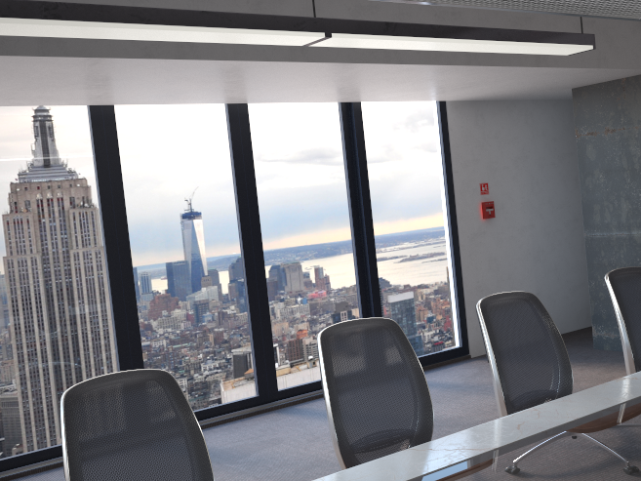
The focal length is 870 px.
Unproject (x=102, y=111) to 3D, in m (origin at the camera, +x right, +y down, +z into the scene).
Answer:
(-1.62, -0.96, 6.59)

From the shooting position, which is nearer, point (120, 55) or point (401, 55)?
point (120, 55)

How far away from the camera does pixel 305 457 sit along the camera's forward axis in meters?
5.80

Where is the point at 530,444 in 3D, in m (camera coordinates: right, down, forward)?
(0.75, 0.73, 3.04)

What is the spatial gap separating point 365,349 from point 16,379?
3534 mm

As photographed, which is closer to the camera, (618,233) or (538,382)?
(538,382)

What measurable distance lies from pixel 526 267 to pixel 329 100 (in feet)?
9.99

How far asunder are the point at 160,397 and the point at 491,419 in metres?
3.75

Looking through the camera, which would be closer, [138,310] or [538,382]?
[538,382]

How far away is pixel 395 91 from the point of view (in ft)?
23.4

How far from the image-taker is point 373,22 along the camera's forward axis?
4.25 meters

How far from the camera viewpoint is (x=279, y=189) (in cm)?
746

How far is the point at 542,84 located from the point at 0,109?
176 inches

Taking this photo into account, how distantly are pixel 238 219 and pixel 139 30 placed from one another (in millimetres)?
3693

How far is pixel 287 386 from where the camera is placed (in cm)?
746

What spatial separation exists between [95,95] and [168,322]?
1920mm

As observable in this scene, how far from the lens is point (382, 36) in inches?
168

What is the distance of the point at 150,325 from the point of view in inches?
267

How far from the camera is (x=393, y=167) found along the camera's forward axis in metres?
8.09

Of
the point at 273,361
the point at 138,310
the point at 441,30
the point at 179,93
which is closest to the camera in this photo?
the point at 441,30

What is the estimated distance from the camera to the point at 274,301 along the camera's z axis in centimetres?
741

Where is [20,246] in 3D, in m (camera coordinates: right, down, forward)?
(-2.11, 0.04, 6.26)

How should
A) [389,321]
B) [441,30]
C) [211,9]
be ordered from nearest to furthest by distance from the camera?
[389,321] → [441,30] → [211,9]
